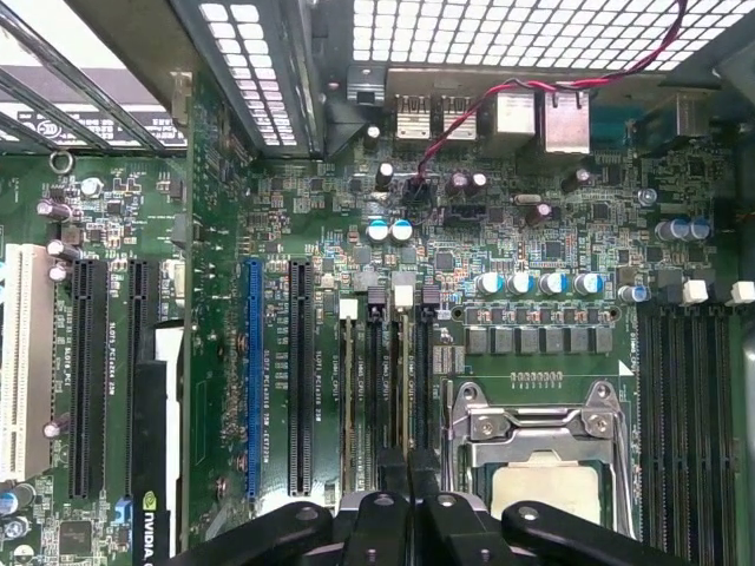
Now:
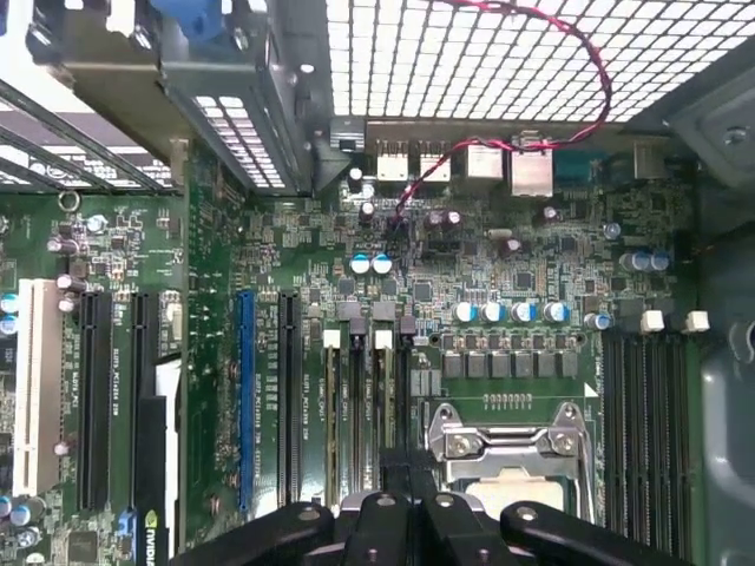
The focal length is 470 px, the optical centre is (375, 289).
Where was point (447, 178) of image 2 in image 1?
[472, 137]
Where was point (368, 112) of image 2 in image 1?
[390, 57]
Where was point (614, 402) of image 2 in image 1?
[651, 381]
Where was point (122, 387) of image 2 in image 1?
[118, 363]
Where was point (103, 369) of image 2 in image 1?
[98, 344]
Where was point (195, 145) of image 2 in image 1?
[200, 80]
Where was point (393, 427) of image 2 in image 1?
[413, 407]
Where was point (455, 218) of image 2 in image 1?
[481, 181]
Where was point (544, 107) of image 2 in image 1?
[585, 50]
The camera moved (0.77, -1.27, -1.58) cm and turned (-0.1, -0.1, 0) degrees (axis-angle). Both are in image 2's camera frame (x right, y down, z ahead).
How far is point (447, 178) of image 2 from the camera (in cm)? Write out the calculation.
Match in image 1: (472, 137)
Lens distortion: small
With the camera's turn undone = (472, 137) rotated by (0.1, 0.1, 0) degrees = (473, 136)
Shift in y = 136 - 178 = -42 px
Pixels from centre = 136 - 289 = -153 px
Depth = (focal length * move down - pixels from centre * move ahead) / shift = (470 * (-1.27) - (-153) * (-1.58)) / (-42) = (-596.9 - 241.74) / (-42) = -838.64 / (-42) = 20.0 cm
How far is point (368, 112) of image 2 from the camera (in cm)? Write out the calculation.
Match in image 1: (390, 57)
Lens distortion: small
With the camera's turn undone = (390, 57) rotated by (0.1, 0.1, 0) degrees = (391, 56)
Shift in y = 56 - 112 = -56 px
Pixels from centre = 56 - 289 = -233 px
Depth = (focal length * move down - pixels from centre * move ahead) / shift = (470 * (-1.27) - (-233) * (-1.58)) / (-56) = (-596.9 - 368.14) / (-56) = -965.04 / (-56) = 17.2 cm
